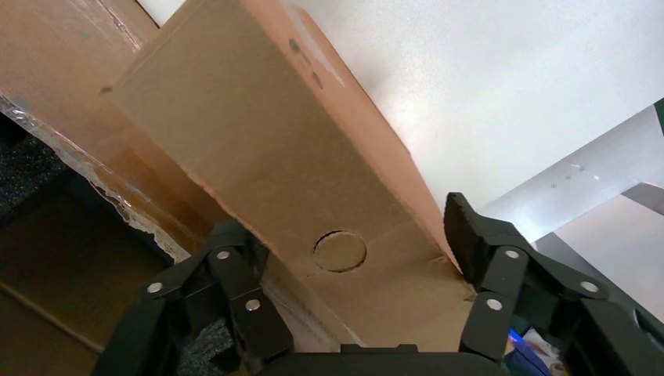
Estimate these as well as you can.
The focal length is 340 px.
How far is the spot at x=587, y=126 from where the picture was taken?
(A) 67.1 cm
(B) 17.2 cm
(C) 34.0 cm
(C)
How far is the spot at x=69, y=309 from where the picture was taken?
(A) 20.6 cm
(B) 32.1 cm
(B)
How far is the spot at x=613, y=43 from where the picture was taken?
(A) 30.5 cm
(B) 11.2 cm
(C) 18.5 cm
(A)
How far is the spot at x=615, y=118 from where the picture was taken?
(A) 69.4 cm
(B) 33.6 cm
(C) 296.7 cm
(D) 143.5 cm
(B)
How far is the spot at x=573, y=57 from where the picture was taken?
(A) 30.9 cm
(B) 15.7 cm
(A)
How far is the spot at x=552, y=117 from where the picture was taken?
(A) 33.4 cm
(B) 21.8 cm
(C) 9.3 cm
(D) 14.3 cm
(A)
